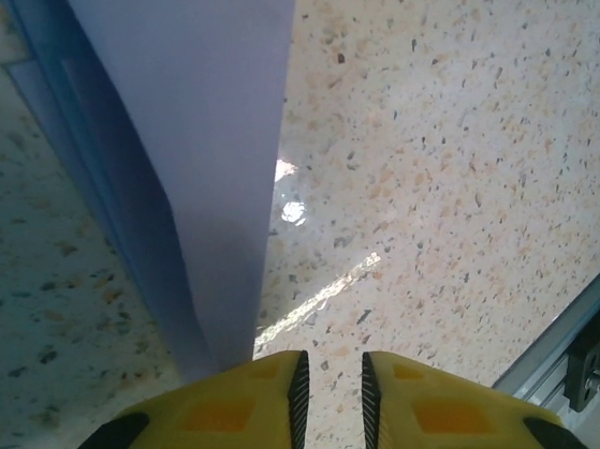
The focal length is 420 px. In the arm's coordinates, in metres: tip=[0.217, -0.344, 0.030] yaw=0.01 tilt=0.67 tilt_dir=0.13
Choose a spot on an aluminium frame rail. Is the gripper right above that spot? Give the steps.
Aluminium frame rail: pixel (587, 316)
Where the gripper would land: (289, 329)
Gap right in the picture ≈ 0.210 m
Gap up in the picture ≈ -0.089 m (measured in the arm's xy plane; from this camera angle, the point appears above the landing spot)
Picture right, in the arm's axes = (cos(yaw), sin(yaw)) = (cos(0.01), sin(0.01)) = (1.000, 0.010)
Picture up, in the arm's axes = (-sin(yaw), cos(yaw)) = (-0.010, 1.000)
Move = gap right × picture right + gap up × picture up = 0.210 × (1.000, 0.010) + (-0.089) × (-0.010, 1.000) = (0.211, -0.087) m
Goal = tip + move = (0.217, -0.344) + (0.211, -0.087) = (0.428, -0.431) m
Length of the move = √(0.211² + (-0.087)²) = 0.228 m
Lined up (within 0.02 m)? 0.228 ≥ 0.02, so no
